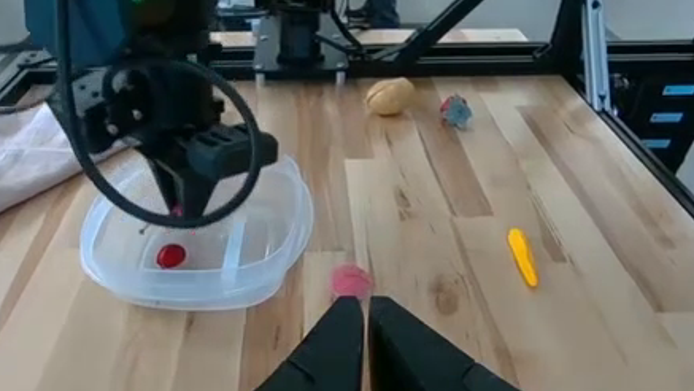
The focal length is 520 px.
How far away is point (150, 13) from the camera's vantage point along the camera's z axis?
0.912 feet

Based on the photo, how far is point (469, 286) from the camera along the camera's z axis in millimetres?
409

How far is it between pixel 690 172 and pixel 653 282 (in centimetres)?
217.2

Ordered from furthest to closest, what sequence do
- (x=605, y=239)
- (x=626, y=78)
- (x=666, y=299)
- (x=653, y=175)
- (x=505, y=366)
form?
(x=626, y=78), (x=653, y=175), (x=605, y=239), (x=666, y=299), (x=505, y=366)

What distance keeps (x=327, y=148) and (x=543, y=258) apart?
0.834 feet

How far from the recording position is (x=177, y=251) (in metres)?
0.422

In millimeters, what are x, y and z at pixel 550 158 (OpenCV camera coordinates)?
(219, -39, 568)

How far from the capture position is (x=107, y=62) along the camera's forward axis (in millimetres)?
286

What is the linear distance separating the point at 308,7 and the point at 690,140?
0.612m

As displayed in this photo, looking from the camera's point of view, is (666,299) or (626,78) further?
(626,78)

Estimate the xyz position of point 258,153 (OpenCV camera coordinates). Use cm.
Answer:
(-5.9, -2.7, 33.9)

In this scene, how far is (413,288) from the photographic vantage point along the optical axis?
406 millimetres

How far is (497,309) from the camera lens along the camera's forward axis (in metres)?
0.391

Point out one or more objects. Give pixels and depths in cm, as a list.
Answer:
- pink ball (351, 278): 40.5 cm

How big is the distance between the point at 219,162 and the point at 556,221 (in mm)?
318

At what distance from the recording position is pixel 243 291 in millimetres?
377

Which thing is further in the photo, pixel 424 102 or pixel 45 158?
pixel 424 102

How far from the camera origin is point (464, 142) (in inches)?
23.22
